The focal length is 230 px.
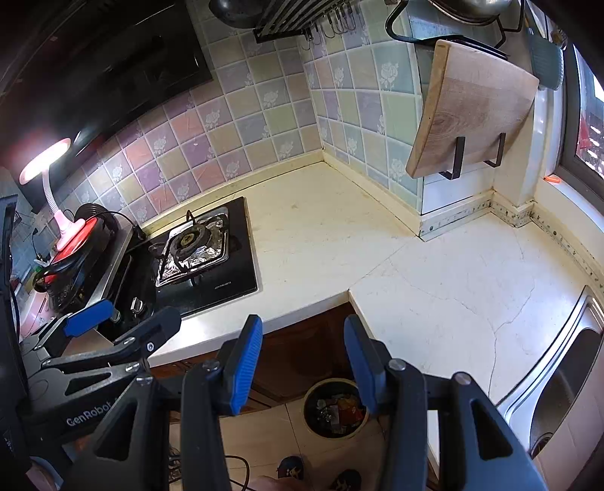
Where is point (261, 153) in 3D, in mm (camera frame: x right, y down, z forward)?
(-141, -352, 720)

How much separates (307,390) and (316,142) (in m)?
0.930

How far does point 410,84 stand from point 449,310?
357 millimetres

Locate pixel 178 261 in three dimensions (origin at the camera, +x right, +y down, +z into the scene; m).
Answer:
(-0.309, 0.008, 0.517)

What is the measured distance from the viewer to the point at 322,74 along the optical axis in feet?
1.579

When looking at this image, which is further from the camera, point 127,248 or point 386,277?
point 127,248

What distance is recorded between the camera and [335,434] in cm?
70.4

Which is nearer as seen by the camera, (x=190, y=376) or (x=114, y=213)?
(x=190, y=376)

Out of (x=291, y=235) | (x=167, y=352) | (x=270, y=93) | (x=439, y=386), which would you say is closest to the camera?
(x=439, y=386)

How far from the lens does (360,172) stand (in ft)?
1.896

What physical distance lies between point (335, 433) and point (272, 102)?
120.9 cm

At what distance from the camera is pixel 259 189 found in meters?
0.731

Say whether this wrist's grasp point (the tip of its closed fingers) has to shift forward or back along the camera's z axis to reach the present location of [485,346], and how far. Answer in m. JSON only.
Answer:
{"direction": "forward", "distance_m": 0.110}

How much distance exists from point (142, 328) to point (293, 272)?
1.131ft

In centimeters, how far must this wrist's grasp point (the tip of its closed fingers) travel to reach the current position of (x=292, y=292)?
27.6

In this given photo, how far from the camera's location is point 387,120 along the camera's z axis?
1.184 ft

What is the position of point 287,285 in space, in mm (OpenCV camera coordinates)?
(-28, 50, 418)

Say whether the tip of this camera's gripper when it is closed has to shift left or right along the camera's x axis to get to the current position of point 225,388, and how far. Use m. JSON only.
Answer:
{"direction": "left", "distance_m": 0.028}

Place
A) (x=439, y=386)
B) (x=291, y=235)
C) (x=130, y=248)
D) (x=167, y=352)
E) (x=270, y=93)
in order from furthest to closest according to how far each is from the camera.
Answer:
(x=130, y=248), (x=270, y=93), (x=291, y=235), (x=167, y=352), (x=439, y=386)

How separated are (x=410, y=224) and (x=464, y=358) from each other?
285 mm

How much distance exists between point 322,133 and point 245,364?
781 mm

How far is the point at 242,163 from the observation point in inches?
28.50

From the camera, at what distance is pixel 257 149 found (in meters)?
0.707

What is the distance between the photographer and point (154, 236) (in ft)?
2.343

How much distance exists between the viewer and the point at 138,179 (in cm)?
62.3

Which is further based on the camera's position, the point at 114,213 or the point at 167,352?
the point at 114,213

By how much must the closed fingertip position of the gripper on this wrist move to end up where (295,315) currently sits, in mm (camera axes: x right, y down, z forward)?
(-14, 63, 257)
